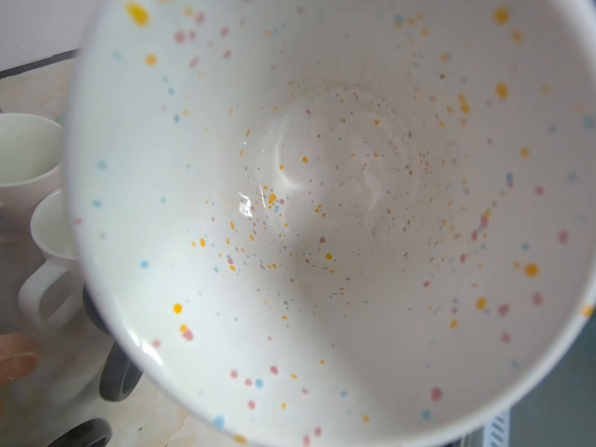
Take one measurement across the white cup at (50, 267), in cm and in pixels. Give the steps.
Physical span ≈ 12.6 cm
Edge pixels: (48, 329), (53, 192)
Span in pixels = √((53 - 48)² + (329 - 192)²) = 137 px
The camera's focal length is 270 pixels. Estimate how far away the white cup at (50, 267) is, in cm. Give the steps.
Distance = focal length · physical span / span in pixels = 270 · 12.6 / 137 = 24.8 cm
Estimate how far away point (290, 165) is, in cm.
12.7
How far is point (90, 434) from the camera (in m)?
0.193
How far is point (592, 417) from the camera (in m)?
0.419
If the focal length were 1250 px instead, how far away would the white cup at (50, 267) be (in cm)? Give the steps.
Distance = focal length · physical span / span in pixels = 1250 · 12.6 / 137 = 115.0 cm
